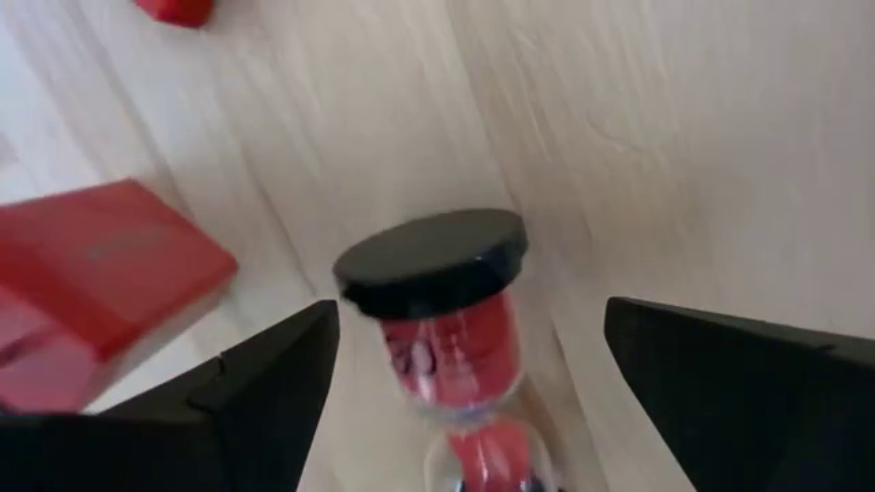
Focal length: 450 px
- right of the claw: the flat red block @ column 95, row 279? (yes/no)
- No.
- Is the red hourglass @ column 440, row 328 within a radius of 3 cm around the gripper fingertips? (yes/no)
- Yes.
